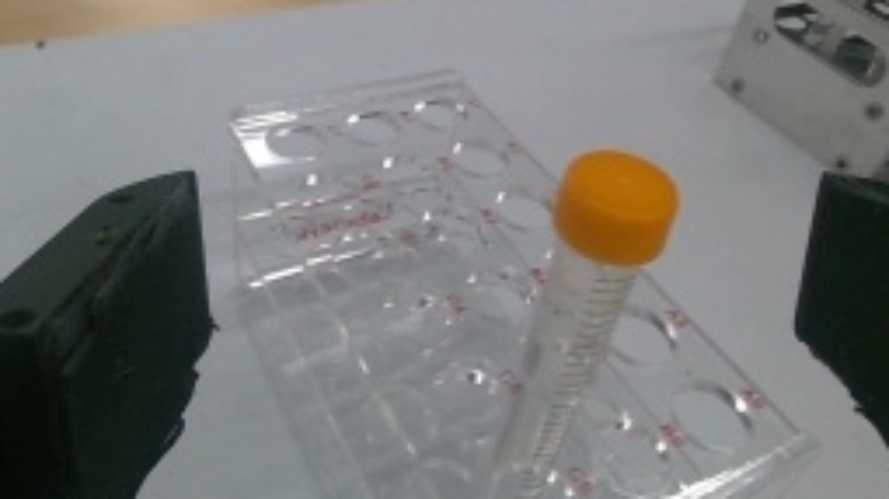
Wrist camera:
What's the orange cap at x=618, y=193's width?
about 0.7 inches
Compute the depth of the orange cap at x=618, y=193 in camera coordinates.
about 5.2 inches
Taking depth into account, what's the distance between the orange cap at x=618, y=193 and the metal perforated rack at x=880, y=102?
about 10.6 inches
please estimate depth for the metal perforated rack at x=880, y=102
about 13.3 inches
